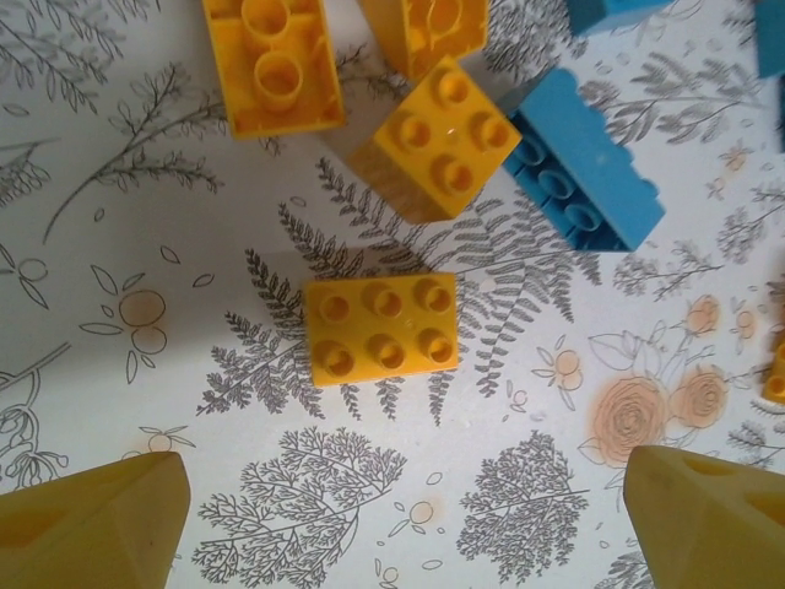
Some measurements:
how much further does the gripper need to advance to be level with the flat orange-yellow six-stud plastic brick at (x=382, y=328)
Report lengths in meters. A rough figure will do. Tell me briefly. About 0.06 m, forward only.
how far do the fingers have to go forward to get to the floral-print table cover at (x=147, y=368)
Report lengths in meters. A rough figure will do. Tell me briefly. Looks like 0.05 m.
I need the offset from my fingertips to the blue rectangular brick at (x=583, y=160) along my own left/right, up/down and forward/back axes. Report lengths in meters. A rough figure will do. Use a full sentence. Go 0.06 m to the right, 0.04 m up and 0.08 m forward.
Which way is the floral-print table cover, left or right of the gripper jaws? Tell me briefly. Left, no doubt.
